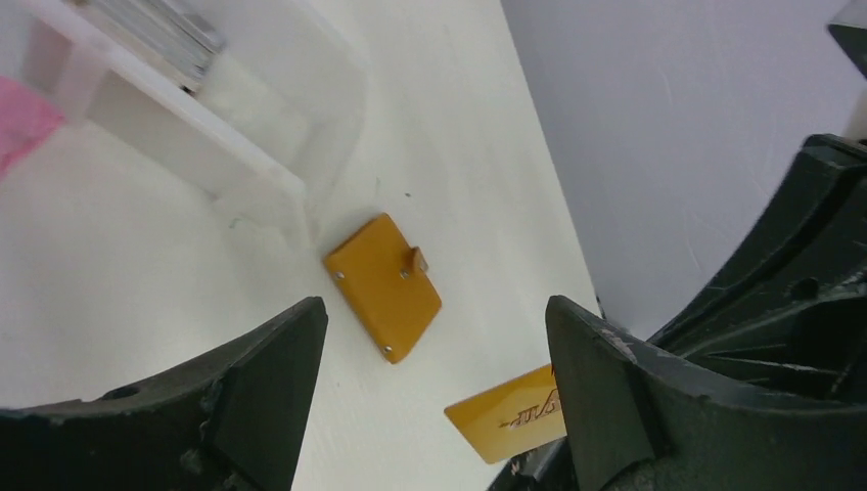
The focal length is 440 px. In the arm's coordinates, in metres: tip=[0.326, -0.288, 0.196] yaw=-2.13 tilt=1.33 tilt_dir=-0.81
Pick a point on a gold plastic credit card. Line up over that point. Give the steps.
Gold plastic credit card: pixel (507, 419)
Spot straight below the gripper: (218, 349)
Gap right in the image ≈ 0.073 m
Gap up in the image ≈ -0.039 m
Image right, in the arm's axes = (cos(yaw), sin(yaw)) = (cos(-2.13), sin(-2.13)) = (-0.531, -0.848)
Image up, in the arm's axes = (-sin(yaw), cos(yaw)) = (0.848, -0.531)
Move = gap right × image right + gap up × image up = 0.073 × (-0.531, -0.848) + (-0.039) × (0.848, -0.531) = (-0.072, -0.041) m
Target = tip + move = (0.326, -0.288) + (-0.072, -0.041) = (0.254, -0.329) m
Distance to move = √((-0.072)² + (-0.041)²) = 0.083 m
Already lined up (within 0.02 m)? 0.083 ≥ 0.02, so no
